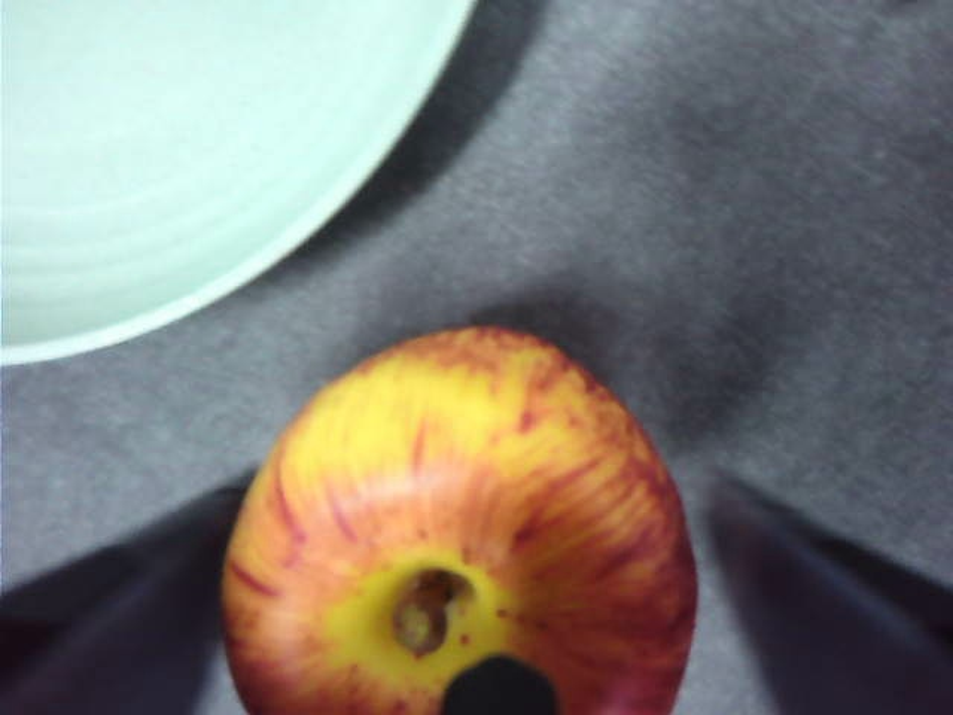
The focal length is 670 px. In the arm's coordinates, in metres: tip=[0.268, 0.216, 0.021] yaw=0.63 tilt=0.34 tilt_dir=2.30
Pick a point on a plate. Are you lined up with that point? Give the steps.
Plate: at (164, 148)
Going straight down, the gripper lands at: (487, 485)
Error right in the picture ≈ -0.069 m
Error up in the picture ≈ 0.067 m
Picture right, in the arm's axes = (cos(yaw), sin(yaw)) = (cos(0.63), sin(0.63)) = (0.808, 0.589)
Picture up, in the arm's axes = (-sin(yaw), cos(yaw)) = (-0.589, 0.808)
Move = error right * picture right + error up * picture up = -0.069 * (0.808, 0.589) + 0.067 * (-0.589, 0.808) = (-0.095, 0.013) m
Target = tip + move = (0.268, 0.216) + (-0.095, 0.013) = (0.173, 0.229) m
Distance to move = sqrt((-0.095)^2 + 0.013^2) = 0.096 m
Lined up (within 0.02 m)? 0.096 >= 0.02, so no
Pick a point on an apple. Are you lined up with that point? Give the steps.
Apple: at (463, 493)
Going straight down, the gripper lands at: (487, 485)
Error right in the picture ≈ -0.002 m
Error up in the picture ≈ 0.011 m
Picture right, in the arm's axes = (cos(yaw), sin(yaw)) = (cos(0.63), sin(0.63)) = (0.808, 0.589)
Picture up, in the arm's axes = (-sin(yaw), cos(yaw)) = (-0.589, 0.808)
Move = error right * picture right + error up * picture up = -0.002 * (0.808, 0.589) + 0.011 * (-0.589, 0.808) = (-0.008, 0.008) m
Target = tip + move = (0.268, 0.216) + (-0.008, 0.008) = (0.260, 0.224) m
Distance to move = sqrt((-0.008)^2 + 0.008^2) = 0.011 m
Lined up (within 0.02 m)? 0.011 < 0.02, so yes
